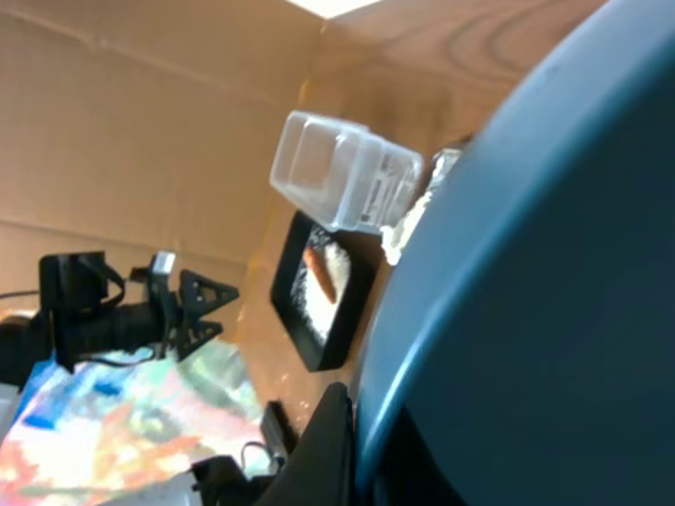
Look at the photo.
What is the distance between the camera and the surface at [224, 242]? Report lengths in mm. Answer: 1121
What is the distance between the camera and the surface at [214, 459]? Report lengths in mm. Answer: 671
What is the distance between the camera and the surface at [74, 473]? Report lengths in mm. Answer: 1219
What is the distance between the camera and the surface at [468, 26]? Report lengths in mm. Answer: 563
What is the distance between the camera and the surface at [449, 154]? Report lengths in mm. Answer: 473
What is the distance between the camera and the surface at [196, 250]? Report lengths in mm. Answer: 1101
